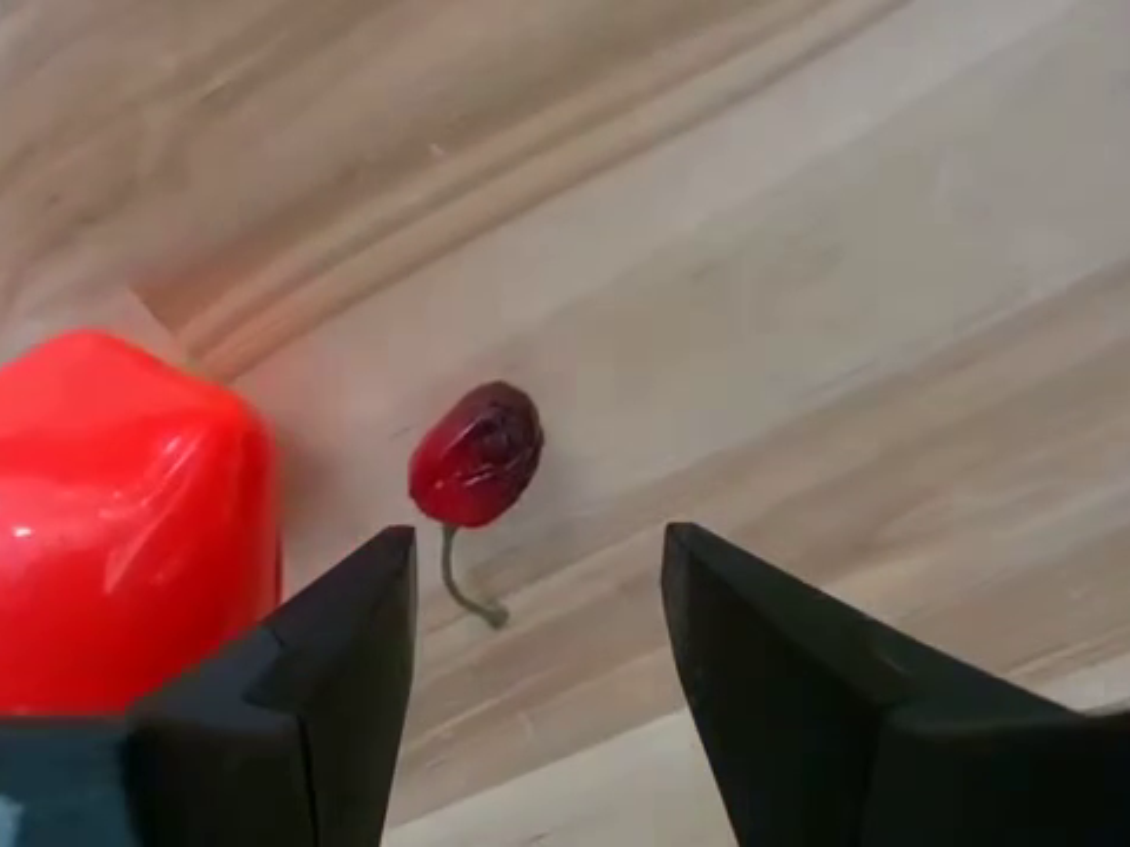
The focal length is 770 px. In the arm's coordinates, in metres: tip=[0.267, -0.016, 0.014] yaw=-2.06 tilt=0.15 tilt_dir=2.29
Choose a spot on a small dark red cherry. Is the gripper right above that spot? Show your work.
Small dark red cherry: at (476, 455)
Going straight down, the gripper lands at: (545, 458)
Offset right in the image ≈ -0.011 m
Offset up in the image ≈ 0.011 m
Image right, in the arm's axes = (cos(yaw), sin(yaw)) = (cos(-2.06), sin(-2.06)) = (-0.470, -0.883)
Image up, in the arm's axes = (-sin(yaw), cos(yaw)) = (0.883, -0.470)
Move = offset right * image right + offset up * image up = -0.011 * (-0.470, -0.883) + 0.011 * (0.883, -0.470) = (0.015, 0.005) m
Target = tip + move = (0.267, -0.016) + (0.015, 0.005) = (0.282, -0.011) m
Length of the move = sqrt(0.015^2 + 0.005^2) = 0.016 m
Lined up (within 0.02 m)? 0.016 < 0.02, so yes
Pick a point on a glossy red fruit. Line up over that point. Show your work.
Glossy red fruit: at (29, 554)
Going straight down, the gripper lands at: (545, 458)
Offset right in the image ≈ -0.059 m
Offset up in the image ≈ 0.016 m (measured in the arm's xy plane; from this camera angle, the point appears below the landing spot)
Image right, in the arm's axes = (cos(yaw), sin(yaw)) = (cos(-2.06), sin(-2.06)) = (-0.470, -0.883)
Image up, in the arm's axes = (-sin(yaw), cos(yaw)) = (0.883, -0.470)
Move = offset right * image right + offset up * image up = -0.059 * (-0.470, -0.883) + 0.016 * (0.883, -0.470) = (0.042, 0.045) m
Target = tip + move = (0.267, -0.016) + (0.042, 0.045) = (0.309, 0.029) m
Length of the move = sqrt(0.042^2 + 0.045^2) = 0.062 m
Lined up before moving (within 0.02 m)? 0.062 >= 0.02, so no
